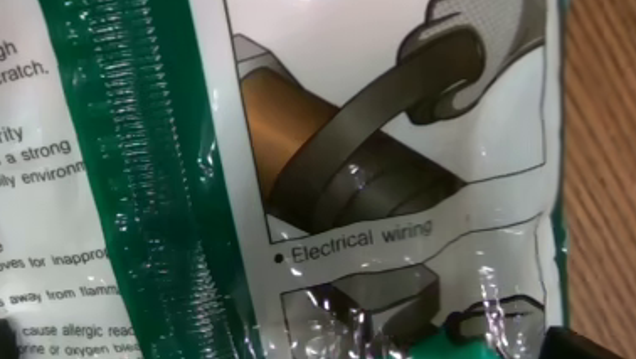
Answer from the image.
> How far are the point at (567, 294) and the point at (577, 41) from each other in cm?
5.2 cm
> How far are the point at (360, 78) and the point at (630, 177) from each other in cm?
6.7 cm
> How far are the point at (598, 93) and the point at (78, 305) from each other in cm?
10.2 cm
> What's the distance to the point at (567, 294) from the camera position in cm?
12.0 cm
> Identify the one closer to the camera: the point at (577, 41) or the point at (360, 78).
The point at (360, 78)
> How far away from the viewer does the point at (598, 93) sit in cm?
10.7 cm
